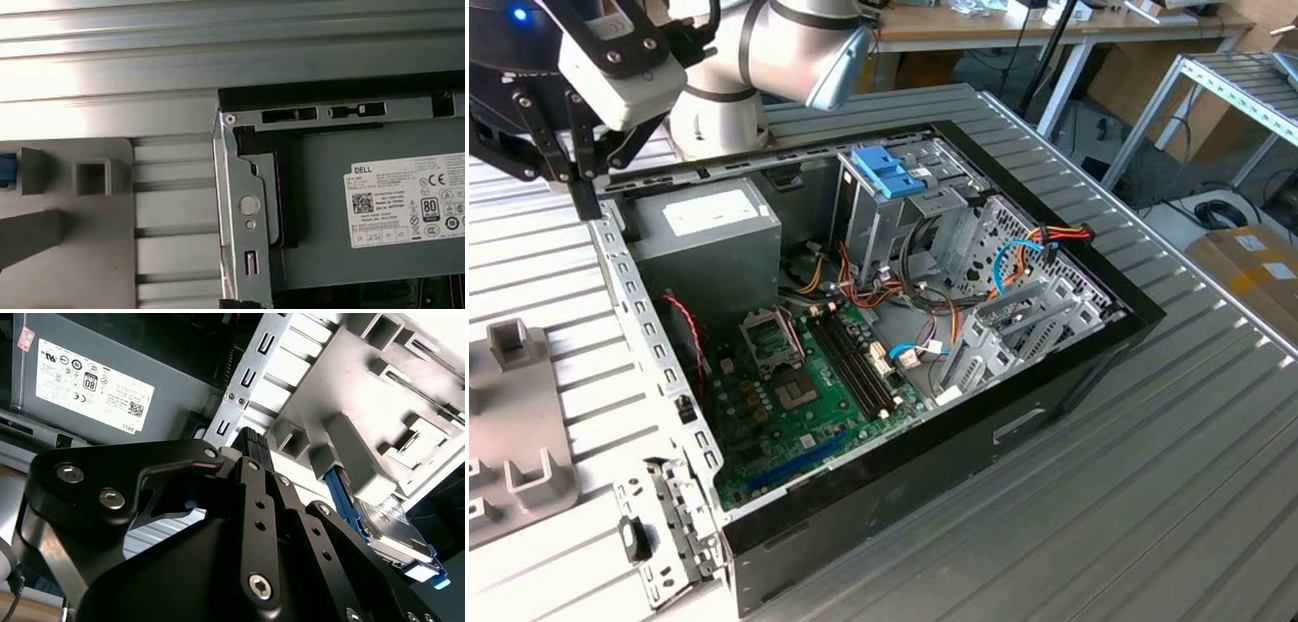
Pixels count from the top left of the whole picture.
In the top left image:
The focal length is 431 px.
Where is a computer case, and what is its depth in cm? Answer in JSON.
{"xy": [239, 201], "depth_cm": 20.2}
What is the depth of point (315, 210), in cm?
21.6
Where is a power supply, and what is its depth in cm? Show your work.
Position in the image: (392, 214)
Edges: (393, 124), (407, 278)
Apparent span = √((407 − 393)² + (278 − 124)²) = 155 px
Physical span ≈ 7.8 cm
Depth = focal length × physical span / apparent span = 431 × 7.8 / 155 = 21.7 cm
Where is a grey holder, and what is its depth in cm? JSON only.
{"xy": [108, 257], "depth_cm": 36.6}
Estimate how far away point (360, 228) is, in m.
0.216
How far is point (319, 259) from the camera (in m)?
0.215
